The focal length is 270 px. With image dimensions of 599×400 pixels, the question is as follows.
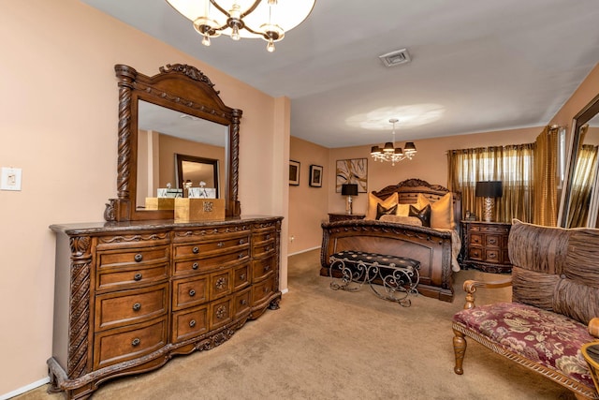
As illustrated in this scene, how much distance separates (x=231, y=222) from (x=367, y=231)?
7.54 ft

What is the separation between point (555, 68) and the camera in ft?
8.40

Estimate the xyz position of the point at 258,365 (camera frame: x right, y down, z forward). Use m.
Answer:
(-0.29, 1.16, 1.87)

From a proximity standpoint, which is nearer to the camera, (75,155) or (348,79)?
(75,155)

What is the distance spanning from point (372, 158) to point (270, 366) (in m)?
5.12

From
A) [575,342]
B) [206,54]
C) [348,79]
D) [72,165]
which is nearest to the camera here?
[575,342]

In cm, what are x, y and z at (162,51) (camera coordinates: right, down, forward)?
(-114, -123, 221)

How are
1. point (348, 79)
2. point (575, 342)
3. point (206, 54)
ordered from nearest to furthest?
point (575, 342) → point (206, 54) → point (348, 79)

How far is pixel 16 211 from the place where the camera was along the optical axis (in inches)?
60.9

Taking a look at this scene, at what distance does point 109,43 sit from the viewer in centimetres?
191

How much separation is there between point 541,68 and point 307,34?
2.34 meters

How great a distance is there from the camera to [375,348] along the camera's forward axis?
212 cm

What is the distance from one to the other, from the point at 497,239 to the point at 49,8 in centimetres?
585

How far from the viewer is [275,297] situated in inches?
110

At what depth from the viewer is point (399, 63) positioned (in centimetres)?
246

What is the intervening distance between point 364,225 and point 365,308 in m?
1.28

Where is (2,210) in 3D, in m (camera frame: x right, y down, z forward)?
(-1.68, 0.06, 1.50)

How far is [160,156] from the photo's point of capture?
2.23m

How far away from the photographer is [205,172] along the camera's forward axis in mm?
2572

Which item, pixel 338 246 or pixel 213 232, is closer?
pixel 213 232

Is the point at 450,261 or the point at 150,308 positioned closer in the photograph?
the point at 150,308

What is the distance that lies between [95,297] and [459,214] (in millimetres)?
5368

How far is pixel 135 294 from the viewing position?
5.39 feet
